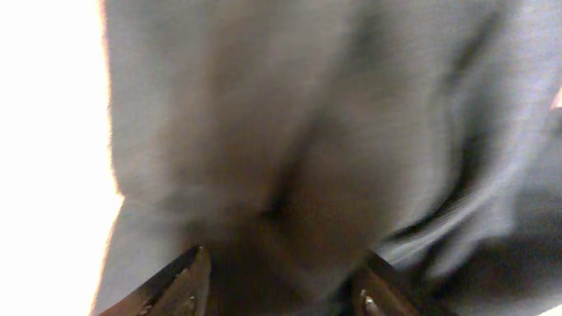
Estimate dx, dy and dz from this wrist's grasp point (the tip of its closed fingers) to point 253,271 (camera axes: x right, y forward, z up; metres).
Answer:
(-0.009, 0.006, -0.006)

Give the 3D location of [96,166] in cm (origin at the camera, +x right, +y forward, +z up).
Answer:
(-6.9, 10.7, -0.4)

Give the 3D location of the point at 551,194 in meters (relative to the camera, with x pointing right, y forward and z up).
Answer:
(0.102, 0.106, -0.014)

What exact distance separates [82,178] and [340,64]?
0.104m

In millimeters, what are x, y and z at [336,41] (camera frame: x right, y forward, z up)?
(19, 93, 38)

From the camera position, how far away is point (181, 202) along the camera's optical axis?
0.347 ft

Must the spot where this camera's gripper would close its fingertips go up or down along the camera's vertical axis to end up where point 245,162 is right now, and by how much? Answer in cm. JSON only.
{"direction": "up", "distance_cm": 3.3}

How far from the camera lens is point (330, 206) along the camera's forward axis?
0.096 metres

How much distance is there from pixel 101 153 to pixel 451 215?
0.422 ft

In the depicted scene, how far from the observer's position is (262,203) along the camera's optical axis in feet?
0.339

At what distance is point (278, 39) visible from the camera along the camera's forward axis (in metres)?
0.093

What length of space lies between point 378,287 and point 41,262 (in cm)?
12.8

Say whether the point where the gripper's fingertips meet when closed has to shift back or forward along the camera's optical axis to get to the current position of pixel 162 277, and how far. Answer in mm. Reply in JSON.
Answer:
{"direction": "back", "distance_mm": 26}

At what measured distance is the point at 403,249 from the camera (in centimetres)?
10.0

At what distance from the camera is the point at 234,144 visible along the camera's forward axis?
10.1 centimetres

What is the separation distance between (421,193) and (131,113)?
0.104m

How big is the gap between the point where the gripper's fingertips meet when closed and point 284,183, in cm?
2.6

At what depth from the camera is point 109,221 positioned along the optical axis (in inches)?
4.32

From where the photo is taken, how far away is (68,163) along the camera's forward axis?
10.7 cm

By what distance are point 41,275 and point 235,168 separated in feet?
0.304

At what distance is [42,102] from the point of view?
0.104 m

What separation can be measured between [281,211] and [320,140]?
1.13 inches
